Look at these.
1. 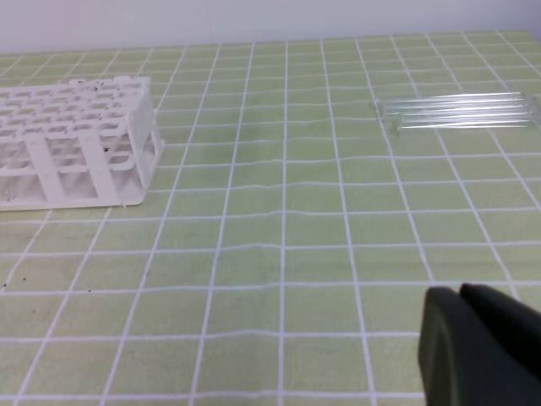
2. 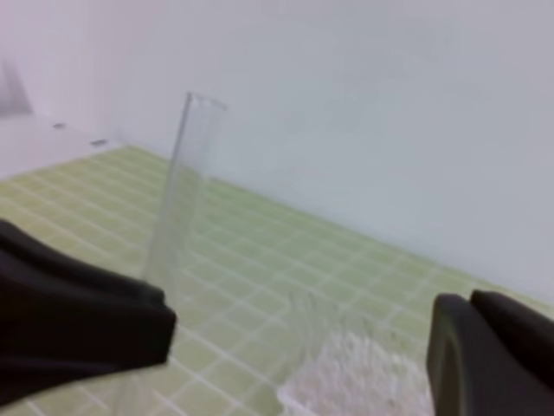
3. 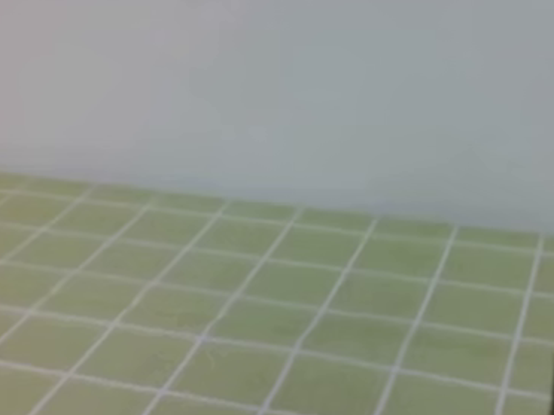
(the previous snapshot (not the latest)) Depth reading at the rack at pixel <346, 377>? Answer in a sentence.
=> The distance between the lens and the rack at pixel <346, 377> is 16.4 in.
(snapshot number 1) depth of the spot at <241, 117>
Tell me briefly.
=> The depth of the spot at <241, 117> is 21.4 in.
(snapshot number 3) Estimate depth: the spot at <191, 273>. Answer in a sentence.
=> From where the picture was taken, the spot at <191, 273> is about 19.6 in away.
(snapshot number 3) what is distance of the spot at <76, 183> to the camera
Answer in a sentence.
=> The camera sees the spot at <76, 183> at a depth of 24.2 in.
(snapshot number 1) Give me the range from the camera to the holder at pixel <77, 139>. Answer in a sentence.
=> The holder at pixel <77, 139> has a depth from the camera of 15.5 in.
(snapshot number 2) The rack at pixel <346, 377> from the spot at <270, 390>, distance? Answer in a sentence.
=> Going straight from the rack at pixel <346, 377> to the spot at <270, 390> covers 3.8 in.
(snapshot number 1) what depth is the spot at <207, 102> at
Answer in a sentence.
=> The spot at <207, 102> has a depth from the camera of 22.8 in.
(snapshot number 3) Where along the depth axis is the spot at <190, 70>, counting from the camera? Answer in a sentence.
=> The camera sees the spot at <190, 70> at a depth of 21.8 in.
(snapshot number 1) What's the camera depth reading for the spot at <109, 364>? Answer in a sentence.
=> Relative to the camera, the spot at <109, 364> sits at a depth of 11.6 in.
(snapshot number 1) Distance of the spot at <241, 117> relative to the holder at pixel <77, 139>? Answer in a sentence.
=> Measured point to point, the holder at pixel <77, 139> and the spot at <241, 117> are 7.8 in apart.
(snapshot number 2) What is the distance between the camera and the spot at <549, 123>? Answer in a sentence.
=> The picture puts the spot at <549, 123> at a depth of 23.9 in.
